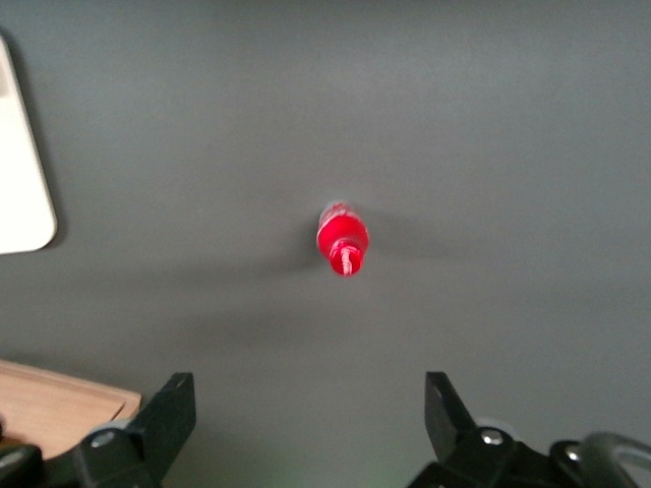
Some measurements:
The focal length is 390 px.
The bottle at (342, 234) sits 196 millimetres from the gripper's fingertips.
